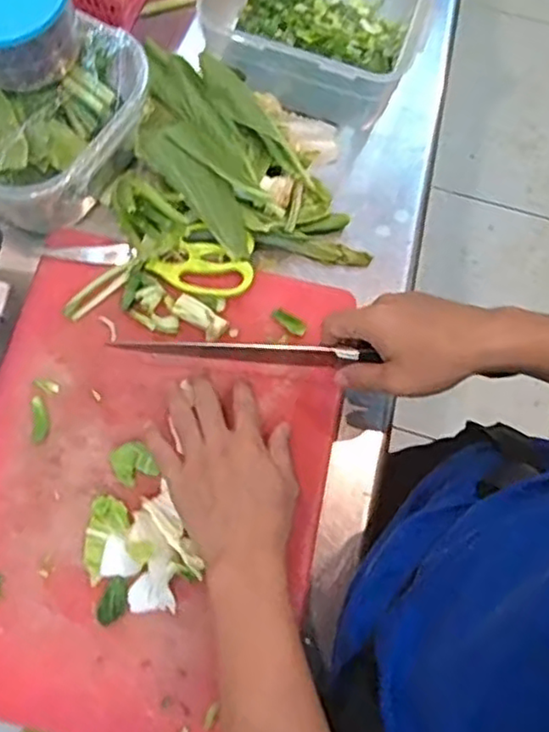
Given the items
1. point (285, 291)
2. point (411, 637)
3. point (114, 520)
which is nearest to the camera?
point (411, 637)

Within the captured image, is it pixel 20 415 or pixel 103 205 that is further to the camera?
pixel 103 205

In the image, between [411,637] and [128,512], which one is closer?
[411,637]

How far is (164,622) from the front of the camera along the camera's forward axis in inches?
21.74

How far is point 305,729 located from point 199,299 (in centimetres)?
34.0

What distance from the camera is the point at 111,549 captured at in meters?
0.55

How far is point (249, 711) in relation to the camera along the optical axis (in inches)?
16.28

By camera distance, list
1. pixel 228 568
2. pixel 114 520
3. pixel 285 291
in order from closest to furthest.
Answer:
pixel 228 568 < pixel 114 520 < pixel 285 291

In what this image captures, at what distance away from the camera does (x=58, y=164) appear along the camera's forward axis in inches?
22.17

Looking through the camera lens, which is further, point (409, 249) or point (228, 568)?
point (409, 249)

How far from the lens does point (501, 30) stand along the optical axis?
5.528ft

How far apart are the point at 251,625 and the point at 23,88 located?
0.48 m

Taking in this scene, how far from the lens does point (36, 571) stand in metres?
0.55

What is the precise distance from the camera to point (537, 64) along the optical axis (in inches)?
66.41

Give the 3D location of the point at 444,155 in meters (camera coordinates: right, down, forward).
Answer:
(0.410, -0.517, 1.607)

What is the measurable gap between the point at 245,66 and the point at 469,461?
16.31 inches

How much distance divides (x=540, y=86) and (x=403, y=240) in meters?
1.30

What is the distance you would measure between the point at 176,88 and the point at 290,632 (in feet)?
1.54

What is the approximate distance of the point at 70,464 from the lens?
568 millimetres

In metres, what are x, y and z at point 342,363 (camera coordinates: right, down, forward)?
(0.052, -0.005, 0.537)

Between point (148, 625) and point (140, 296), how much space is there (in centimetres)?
26.9

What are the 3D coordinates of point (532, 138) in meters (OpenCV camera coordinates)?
(0.636, -0.569, 1.648)

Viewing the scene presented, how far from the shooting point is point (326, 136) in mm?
660
